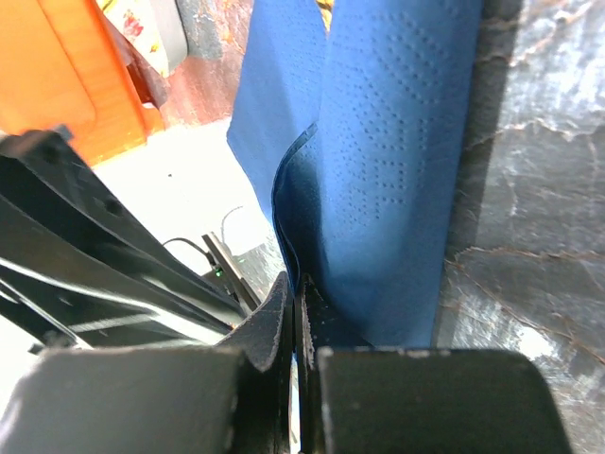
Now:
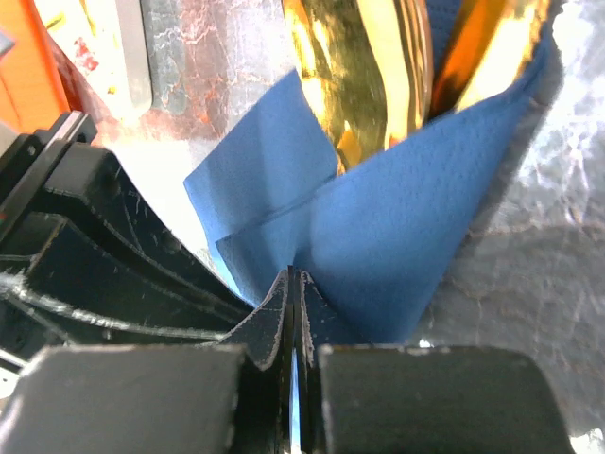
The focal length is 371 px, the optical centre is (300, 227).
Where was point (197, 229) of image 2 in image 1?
[248, 179]
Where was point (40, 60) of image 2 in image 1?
[104, 46]
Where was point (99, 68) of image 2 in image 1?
[144, 32]
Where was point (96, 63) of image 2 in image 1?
[141, 28]
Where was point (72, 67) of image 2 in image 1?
[133, 50]
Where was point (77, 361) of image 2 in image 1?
on the gripper
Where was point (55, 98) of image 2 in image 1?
[122, 83]
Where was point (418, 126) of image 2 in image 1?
out of view
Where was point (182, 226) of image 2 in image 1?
[237, 181]
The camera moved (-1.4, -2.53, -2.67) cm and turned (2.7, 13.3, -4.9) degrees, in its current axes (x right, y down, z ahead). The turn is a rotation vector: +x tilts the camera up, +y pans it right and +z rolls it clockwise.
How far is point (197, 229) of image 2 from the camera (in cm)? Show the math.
Same point in image 1: (248, 179)
Lens distortion: small
Without the rotation = (248, 179) rotated by (-2.7, -13.3, 4.9) degrees = (160, 186)
Shift in y = 186 - 229 = -43 px
Pixels from centre = 186 - 227 = -41 px
Depth = (focal length · move down - pixels from centre · move ahead) / shift = (371 · (-2.53) - (-41) · (-2.67)) / (-43) = (-938.63 - 109.47) / (-43) = -1048.1 / (-43) = 24.4 cm
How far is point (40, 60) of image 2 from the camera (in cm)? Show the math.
Same point in image 1: (104, 46)
Lens distortion: small
Without the rotation = (104, 46) rotated by (-2.7, -13.3, 4.9) degrees = (2, 18)
Shift in y = 18 - 60 = -42 px
Pixels from centre = 18 - 227 = -209 px
Depth = (focal length · move down - pixels from centre · move ahead) / shift = (371 · (-2.53) - (-209) · (-2.67)) / (-42) = (-938.63 - 558.03) / (-42) = -1496.66 / (-42) = 35.6 cm
